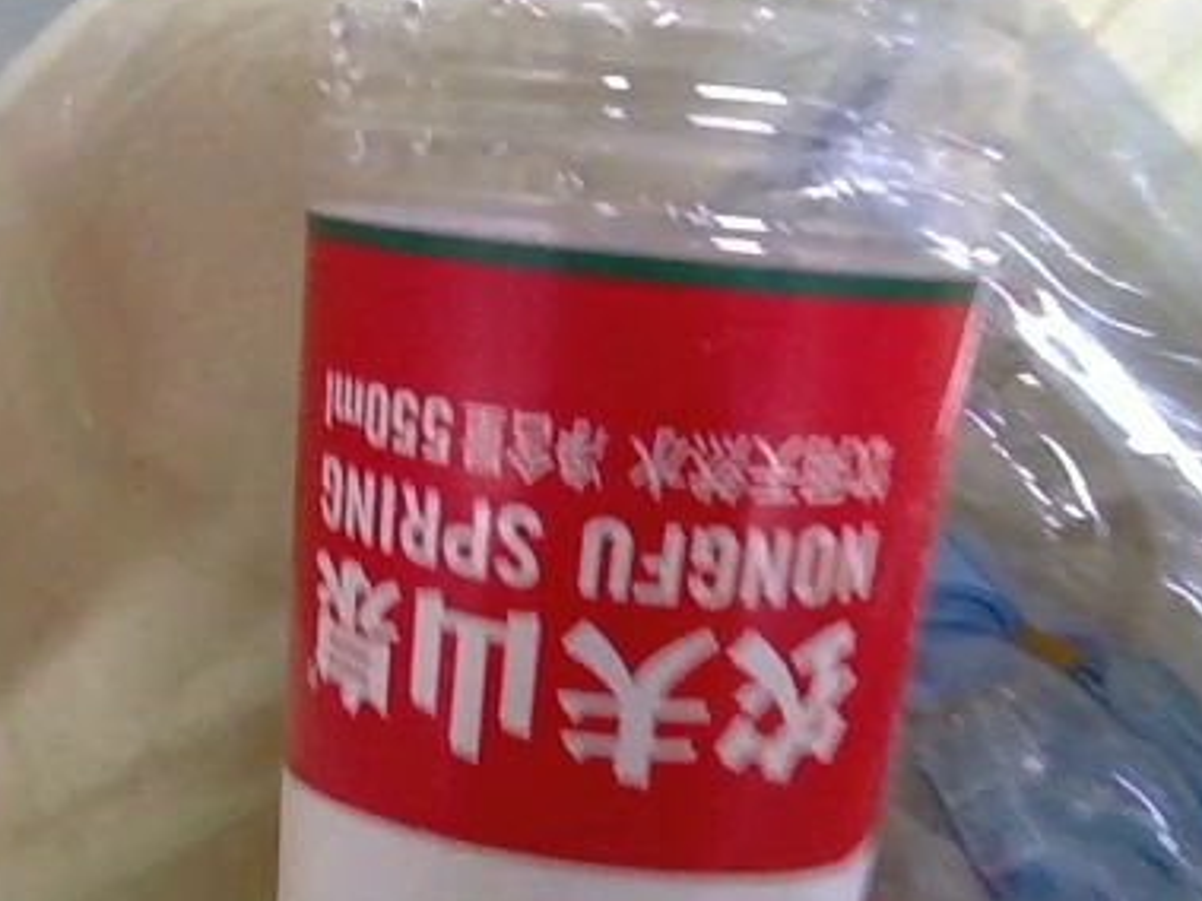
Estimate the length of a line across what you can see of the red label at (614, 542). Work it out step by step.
Physical size ~ 4.8 cm
Opposite edges: (583, 860), (643, 260)
Size in pixels = sqrt((643 - 583)**2 + (860 - 260)**2) = 603 px
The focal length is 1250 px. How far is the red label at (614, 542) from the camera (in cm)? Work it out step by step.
Distance = focal length * physical size / size in pixels = 1250 * 4.8 / 603 = 10.0 cm
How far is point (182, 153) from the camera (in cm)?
13.1
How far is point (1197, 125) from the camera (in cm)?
18.7
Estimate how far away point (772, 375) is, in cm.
9.5
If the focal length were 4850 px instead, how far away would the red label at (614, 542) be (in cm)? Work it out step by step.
Distance = focal length * physical size / size in pixels = 4850 * 4.8 / 603 = 38.6 cm
